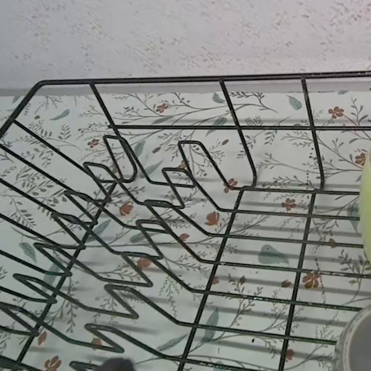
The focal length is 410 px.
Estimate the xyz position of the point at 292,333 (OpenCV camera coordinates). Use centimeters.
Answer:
(8.8, 11.6, 34.0)

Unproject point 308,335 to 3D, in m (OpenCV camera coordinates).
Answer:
(0.099, 0.117, 0.333)

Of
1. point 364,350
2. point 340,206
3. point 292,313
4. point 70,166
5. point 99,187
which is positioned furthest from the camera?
point 70,166

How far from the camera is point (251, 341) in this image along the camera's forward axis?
1.159 ft

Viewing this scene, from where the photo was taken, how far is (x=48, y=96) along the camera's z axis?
707 mm

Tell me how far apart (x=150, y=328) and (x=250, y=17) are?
342 millimetres

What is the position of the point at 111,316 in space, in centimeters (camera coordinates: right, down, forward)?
(-5.9, 11.1, 43.2)

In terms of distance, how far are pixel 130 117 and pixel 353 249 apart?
0.356 meters

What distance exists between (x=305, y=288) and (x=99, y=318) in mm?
194

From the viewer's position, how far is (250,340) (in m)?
0.355

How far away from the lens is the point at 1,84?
0.795 meters

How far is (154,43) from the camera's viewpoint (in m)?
0.596

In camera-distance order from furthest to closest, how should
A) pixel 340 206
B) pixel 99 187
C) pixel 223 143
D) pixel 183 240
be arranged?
pixel 99 187 → pixel 223 143 → pixel 183 240 → pixel 340 206

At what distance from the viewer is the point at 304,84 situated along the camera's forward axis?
0.337 metres

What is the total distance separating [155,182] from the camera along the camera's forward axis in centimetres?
49.5

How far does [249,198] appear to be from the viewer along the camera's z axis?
43.9cm

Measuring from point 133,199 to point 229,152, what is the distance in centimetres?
11.2

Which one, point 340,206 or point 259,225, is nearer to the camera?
point 340,206

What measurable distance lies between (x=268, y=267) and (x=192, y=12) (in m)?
0.328

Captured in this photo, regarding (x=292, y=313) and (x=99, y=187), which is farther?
(x=99, y=187)

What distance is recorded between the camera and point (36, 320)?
0.465 metres

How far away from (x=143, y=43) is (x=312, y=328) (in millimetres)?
429

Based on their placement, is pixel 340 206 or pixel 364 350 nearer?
pixel 364 350
